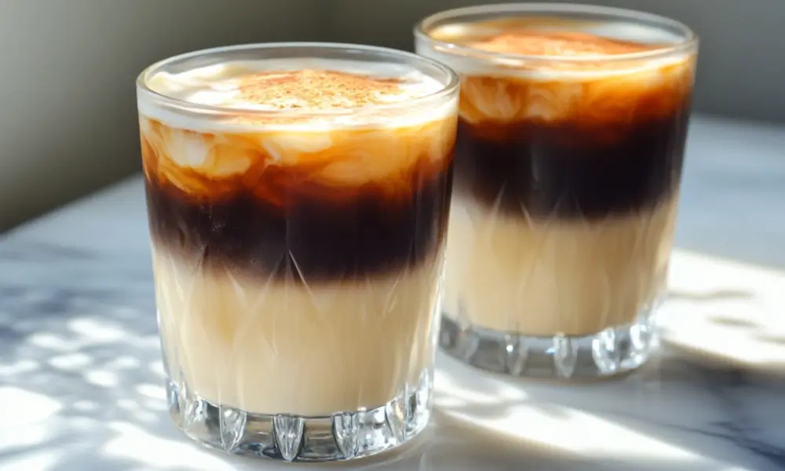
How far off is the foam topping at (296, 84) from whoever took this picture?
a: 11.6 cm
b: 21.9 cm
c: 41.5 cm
c
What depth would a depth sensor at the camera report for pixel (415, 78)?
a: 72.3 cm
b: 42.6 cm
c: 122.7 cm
b
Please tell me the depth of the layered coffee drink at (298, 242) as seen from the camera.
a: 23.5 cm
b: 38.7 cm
b
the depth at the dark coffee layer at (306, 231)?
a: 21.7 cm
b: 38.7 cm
b
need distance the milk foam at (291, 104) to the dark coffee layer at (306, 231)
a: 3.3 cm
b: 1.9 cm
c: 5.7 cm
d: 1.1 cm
a
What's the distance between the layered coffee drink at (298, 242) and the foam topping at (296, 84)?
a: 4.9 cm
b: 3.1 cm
a
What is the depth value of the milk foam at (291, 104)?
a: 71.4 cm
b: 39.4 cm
b
